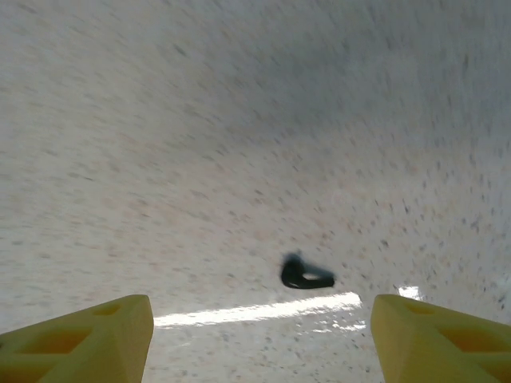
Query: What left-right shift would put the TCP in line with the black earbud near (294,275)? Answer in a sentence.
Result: Taken left-right from the claw, the black earbud near (294,275) is located 0.8 inches to the right.
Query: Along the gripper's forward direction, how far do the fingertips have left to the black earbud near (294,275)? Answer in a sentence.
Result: Looking down the gripper's axis, the fingertips are behind the black earbud near (294,275) by 3.1 inches.
